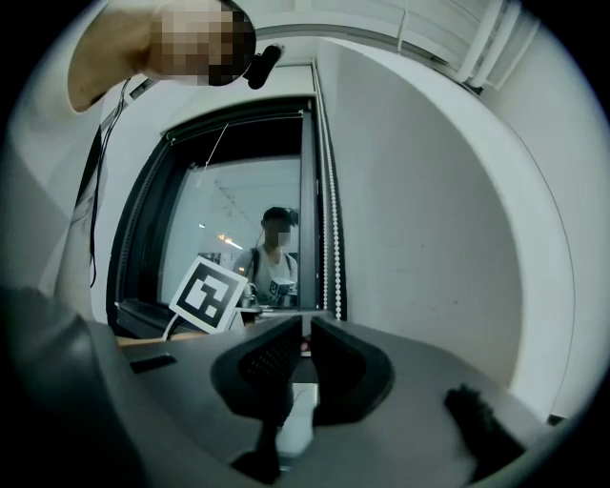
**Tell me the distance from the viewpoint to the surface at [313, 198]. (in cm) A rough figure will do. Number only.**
33

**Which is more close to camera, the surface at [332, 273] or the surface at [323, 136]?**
surface at [332, 273]

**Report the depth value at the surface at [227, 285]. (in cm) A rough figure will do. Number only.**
14

